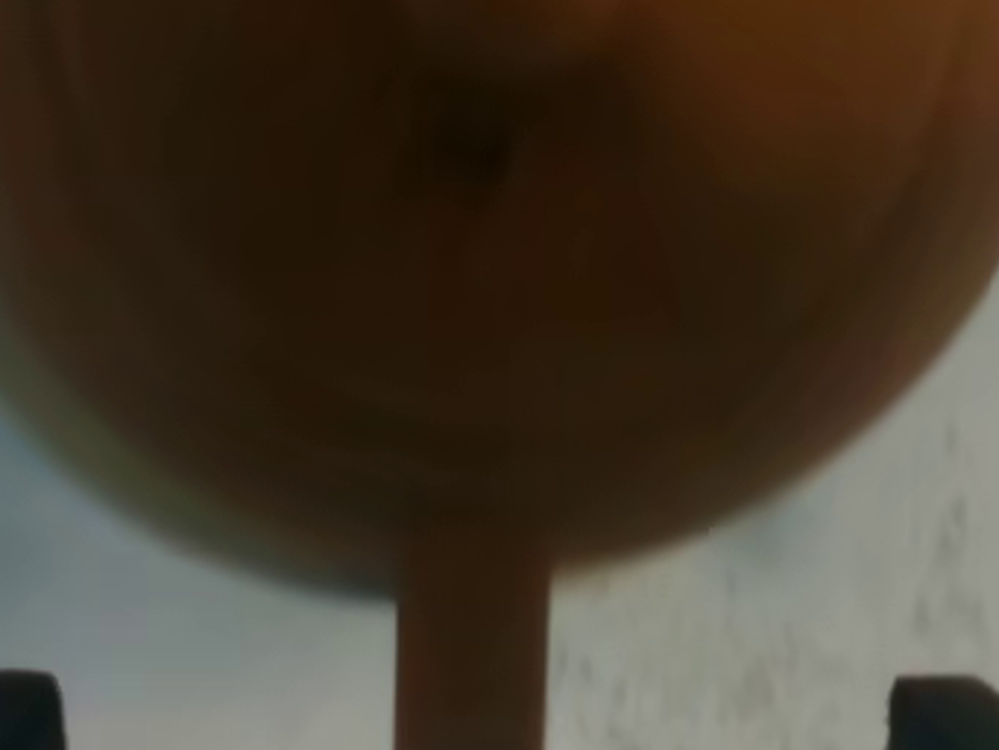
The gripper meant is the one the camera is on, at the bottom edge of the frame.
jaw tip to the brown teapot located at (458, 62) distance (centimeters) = 4.7
